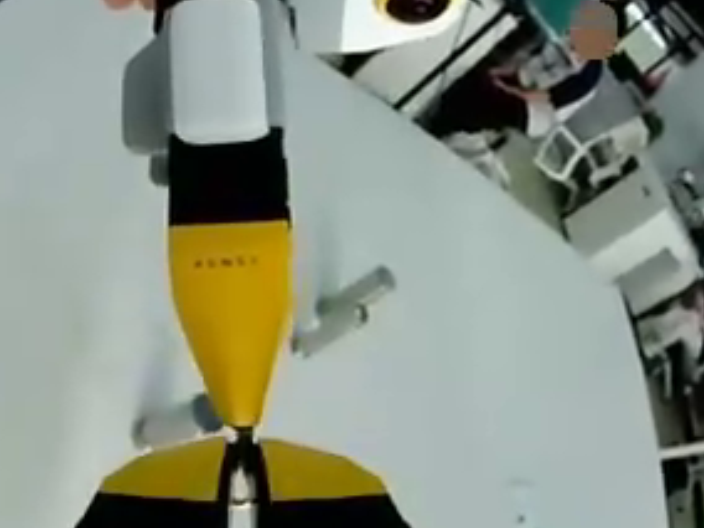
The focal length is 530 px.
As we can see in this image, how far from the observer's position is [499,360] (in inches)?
21.72

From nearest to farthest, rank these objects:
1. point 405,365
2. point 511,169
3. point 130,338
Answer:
point 130,338, point 405,365, point 511,169

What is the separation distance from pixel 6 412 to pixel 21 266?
84 millimetres

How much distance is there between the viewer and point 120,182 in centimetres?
32.0

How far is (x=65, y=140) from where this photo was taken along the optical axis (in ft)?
0.993

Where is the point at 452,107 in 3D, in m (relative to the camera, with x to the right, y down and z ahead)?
(0.488, -0.700, 2.348)

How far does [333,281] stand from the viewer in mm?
423

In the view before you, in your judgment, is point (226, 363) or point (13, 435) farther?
point (13, 435)

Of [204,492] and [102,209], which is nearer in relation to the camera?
[204,492]

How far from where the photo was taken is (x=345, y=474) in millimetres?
96

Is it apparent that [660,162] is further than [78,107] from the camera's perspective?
Yes

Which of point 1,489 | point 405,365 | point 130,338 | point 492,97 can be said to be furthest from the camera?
point 492,97

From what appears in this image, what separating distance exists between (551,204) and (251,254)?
374.1cm

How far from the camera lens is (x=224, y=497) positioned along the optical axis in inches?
3.31

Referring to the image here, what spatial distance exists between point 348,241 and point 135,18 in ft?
0.915

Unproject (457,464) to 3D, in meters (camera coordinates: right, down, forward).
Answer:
(0.098, 0.172, 0.429)

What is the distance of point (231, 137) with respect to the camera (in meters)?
0.100

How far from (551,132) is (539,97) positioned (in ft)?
0.804

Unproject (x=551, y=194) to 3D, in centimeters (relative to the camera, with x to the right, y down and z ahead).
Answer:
(147.7, -45.9, 363.8)

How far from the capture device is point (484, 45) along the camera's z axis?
2090 mm

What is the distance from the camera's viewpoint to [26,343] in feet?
0.761

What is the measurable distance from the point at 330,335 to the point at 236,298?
0.240 m
